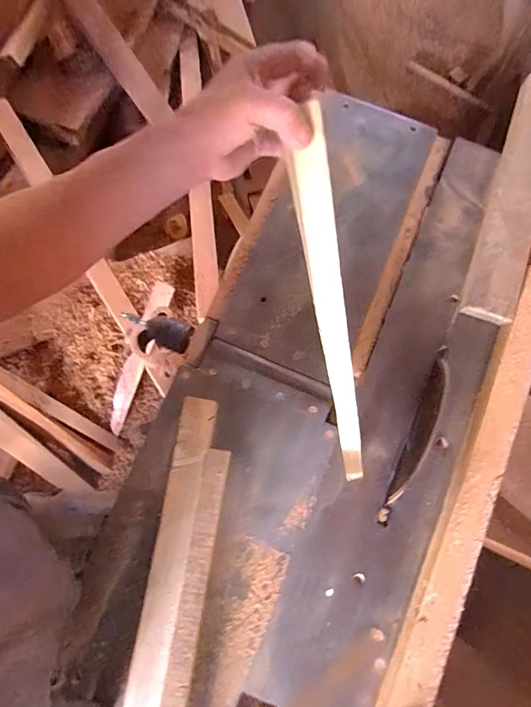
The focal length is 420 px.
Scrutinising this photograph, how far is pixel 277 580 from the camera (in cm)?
55.7

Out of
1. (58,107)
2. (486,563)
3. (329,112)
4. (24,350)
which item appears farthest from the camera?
(58,107)

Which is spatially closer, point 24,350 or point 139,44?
point 24,350

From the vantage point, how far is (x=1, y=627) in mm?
290

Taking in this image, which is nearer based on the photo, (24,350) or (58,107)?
(24,350)

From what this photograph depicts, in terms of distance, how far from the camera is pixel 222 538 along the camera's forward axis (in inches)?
22.53

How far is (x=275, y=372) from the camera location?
0.64 metres

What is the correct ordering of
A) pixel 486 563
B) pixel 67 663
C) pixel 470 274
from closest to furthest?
pixel 67 663 < pixel 470 274 < pixel 486 563

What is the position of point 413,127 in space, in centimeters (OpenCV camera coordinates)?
(25.2, -38.0, 74.3)

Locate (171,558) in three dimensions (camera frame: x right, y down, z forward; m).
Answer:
(-0.127, 0.278, 0.539)

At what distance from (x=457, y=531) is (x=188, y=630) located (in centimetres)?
37.9

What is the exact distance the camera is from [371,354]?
25.91 inches

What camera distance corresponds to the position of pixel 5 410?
101.7 cm

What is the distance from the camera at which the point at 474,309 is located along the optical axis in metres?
0.64

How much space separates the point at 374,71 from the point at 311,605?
7.232 feet

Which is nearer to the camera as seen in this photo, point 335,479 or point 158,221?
point 335,479

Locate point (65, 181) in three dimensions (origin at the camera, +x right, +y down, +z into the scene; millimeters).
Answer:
(-170, -143, 371)

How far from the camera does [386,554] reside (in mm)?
570

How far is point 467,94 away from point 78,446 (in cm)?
184.0

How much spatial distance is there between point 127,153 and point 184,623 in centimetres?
53.9

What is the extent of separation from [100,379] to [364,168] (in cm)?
86.9

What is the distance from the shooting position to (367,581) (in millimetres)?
559

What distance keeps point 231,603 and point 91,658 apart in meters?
0.20
